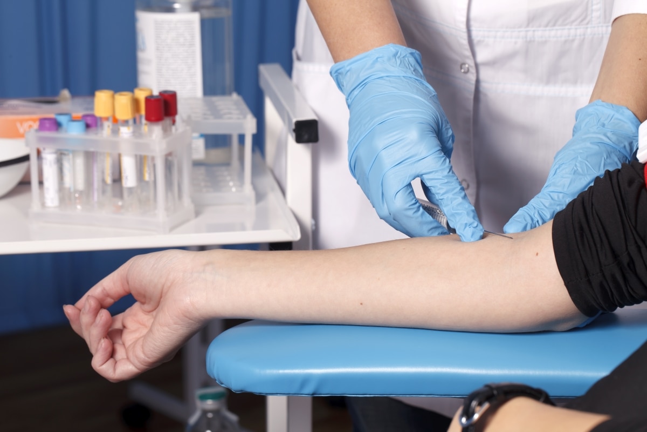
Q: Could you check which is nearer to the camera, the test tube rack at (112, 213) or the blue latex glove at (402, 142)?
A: The blue latex glove.
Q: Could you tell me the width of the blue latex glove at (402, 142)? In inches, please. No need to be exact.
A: Around 3 in.
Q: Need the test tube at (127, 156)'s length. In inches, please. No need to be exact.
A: Around 4 in.
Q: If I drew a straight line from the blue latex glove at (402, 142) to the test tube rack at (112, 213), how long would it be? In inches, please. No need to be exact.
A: Around 12 in.
